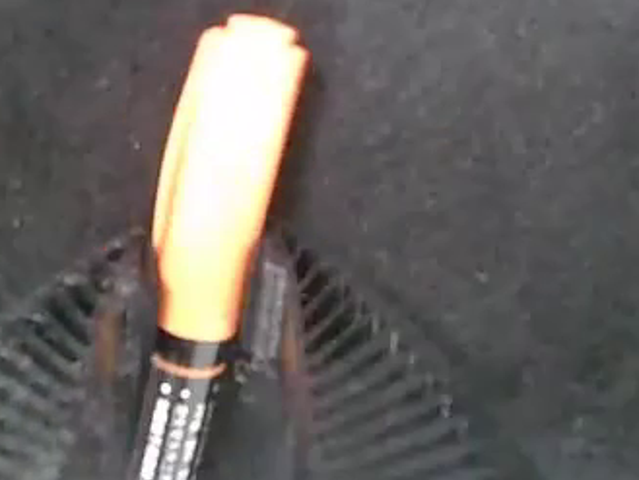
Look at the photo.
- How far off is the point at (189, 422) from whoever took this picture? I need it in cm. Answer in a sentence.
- The image puts the point at (189, 422) at a depth of 13.3 centimetres.
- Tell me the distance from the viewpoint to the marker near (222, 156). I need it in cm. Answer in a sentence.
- In this image, the depth of the marker near (222, 156) is roughly 12.4 centimetres.
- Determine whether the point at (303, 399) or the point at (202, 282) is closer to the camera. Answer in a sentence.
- In the depth comparison of the point at (303, 399) and the point at (202, 282), the closer one is the point at (303, 399).
